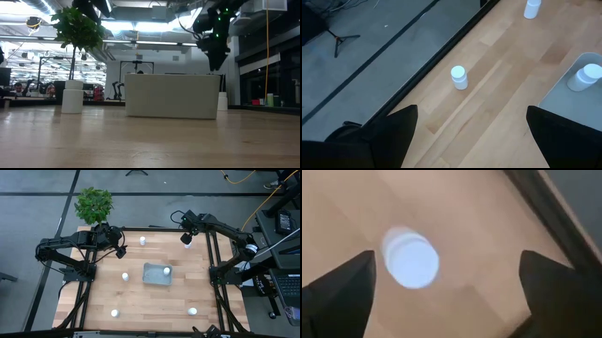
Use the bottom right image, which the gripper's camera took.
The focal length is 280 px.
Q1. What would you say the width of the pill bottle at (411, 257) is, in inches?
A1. 1.5 inches

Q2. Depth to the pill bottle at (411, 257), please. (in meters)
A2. 0.215 meters

